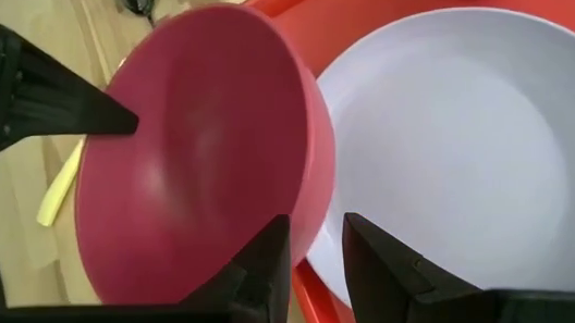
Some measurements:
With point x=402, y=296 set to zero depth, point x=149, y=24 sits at 345 mm.
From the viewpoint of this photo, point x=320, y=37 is 338 mm away.
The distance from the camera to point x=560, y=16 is 281 mm.
